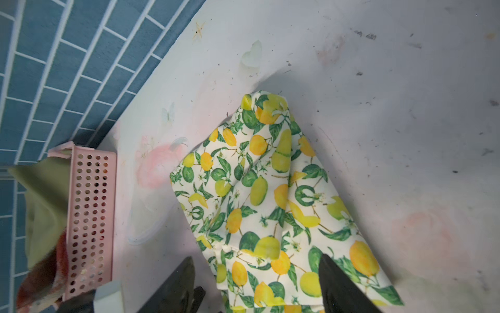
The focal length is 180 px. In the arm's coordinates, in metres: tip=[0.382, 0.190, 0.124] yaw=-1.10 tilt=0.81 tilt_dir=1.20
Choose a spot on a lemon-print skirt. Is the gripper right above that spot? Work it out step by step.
Lemon-print skirt: pixel (268, 215)
Where the gripper would land: (303, 230)
Offset right in the image ≈ -0.020 m
Offset up in the image ≈ 0.014 m
Image right, in the arm's axes = (cos(yaw), sin(yaw)) = (cos(-1.10), sin(-1.10)) = (0.454, -0.891)
Image up, in the arm's axes = (-sin(yaw), cos(yaw)) = (0.891, 0.454)
Move = offset right · image right + offset up · image up = -0.020 · (0.454, -0.891) + 0.014 · (0.891, 0.454) = (0.003, 0.024) m
Target = tip + move = (0.382, 0.190) + (0.003, 0.024) = (0.385, 0.214) m
Length of the move = √(0.003² + 0.024²) = 0.024 m
Lined up (within 0.02 m)? 0.024 ≥ 0.02, so no
